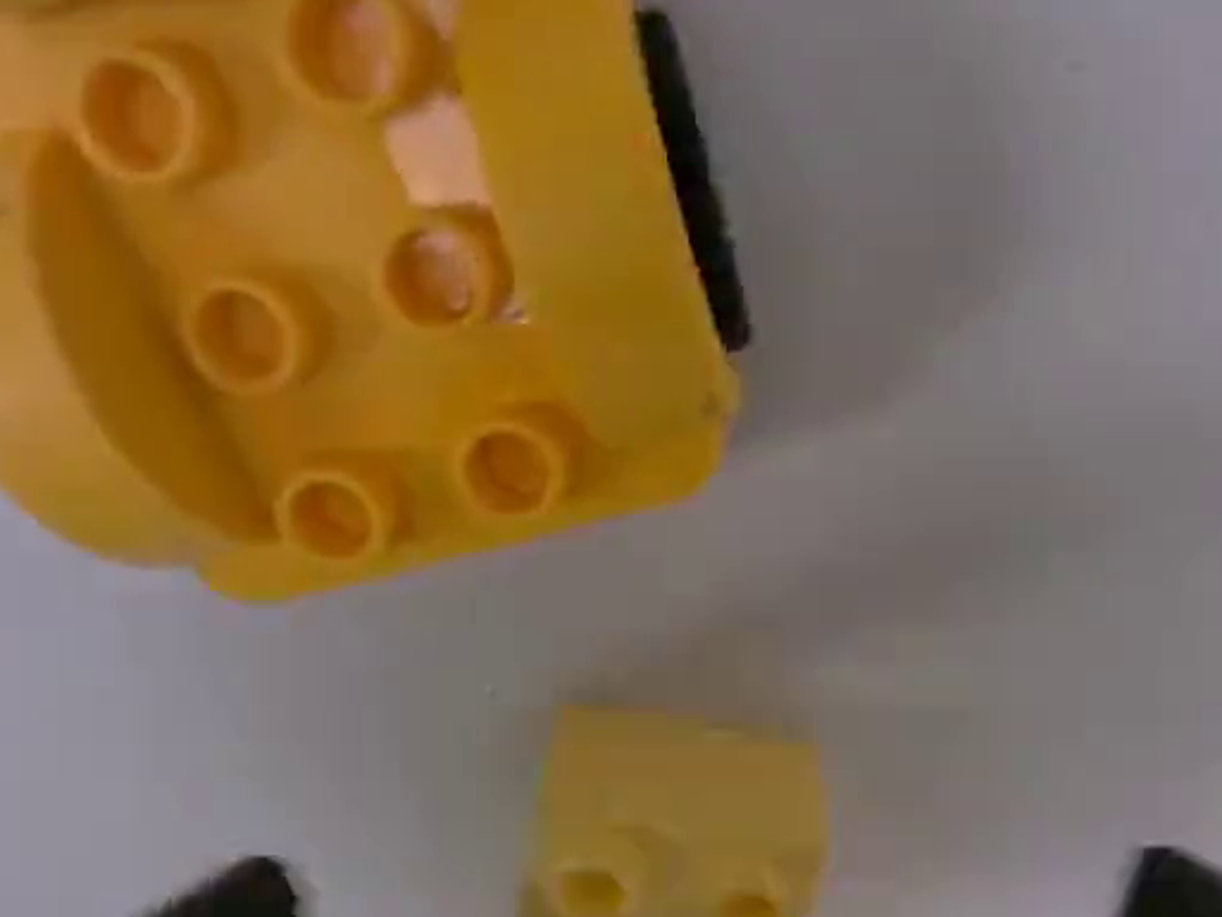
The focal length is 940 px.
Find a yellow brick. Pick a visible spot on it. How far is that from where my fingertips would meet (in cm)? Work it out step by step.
Where the fingertips would meet: at (714, 906), depth ≈ 9.5 cm
Yellow brick: at (670, 872), depth ≈ 9.8 cm
Forward = object depth - fingertip depth = 9.8 - 9.5 = 0.3 cm
Right of the fingertips ≈ -0.5 cm
Down from the fingertips ≈ -0.2 cm
Straight-line distance = sqrt(forward^2 + right^2 + down^2) = sqrt(0.3^2 + (-0.5)^2 + (-0.2)^2) = 0.6 cm
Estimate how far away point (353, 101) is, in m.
0.062
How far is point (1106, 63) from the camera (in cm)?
8.1
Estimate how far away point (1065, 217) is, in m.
0.087
